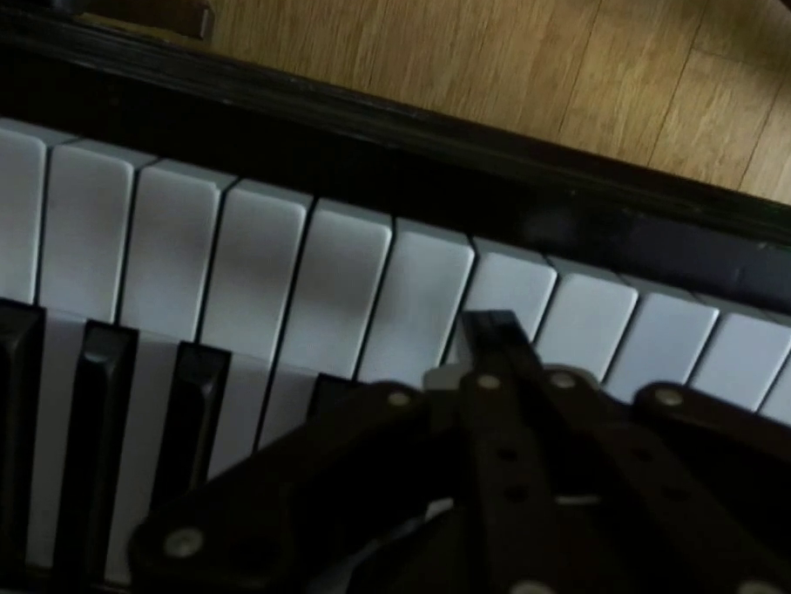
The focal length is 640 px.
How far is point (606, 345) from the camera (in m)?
0.183
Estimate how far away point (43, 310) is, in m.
0.183
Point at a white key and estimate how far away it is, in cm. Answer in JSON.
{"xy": [348, 230], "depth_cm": 17.3}
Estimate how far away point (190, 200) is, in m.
0.171
